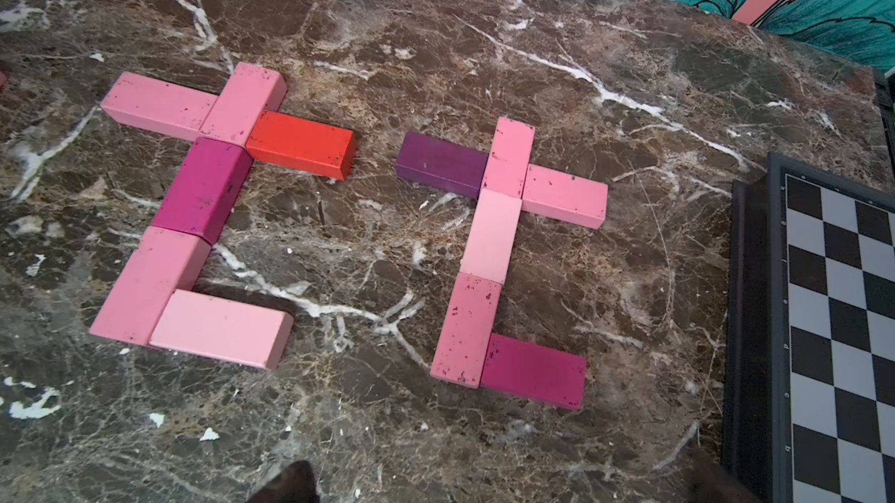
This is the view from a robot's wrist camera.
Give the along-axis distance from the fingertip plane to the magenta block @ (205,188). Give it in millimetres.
155 millimetres
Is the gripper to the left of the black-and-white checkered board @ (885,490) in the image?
Yes
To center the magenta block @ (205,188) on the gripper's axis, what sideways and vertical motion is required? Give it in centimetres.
Left: 17.9 centimetres, up: 2.8 centimetres
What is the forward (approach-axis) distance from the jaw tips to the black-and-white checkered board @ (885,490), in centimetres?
7.0 centimetres
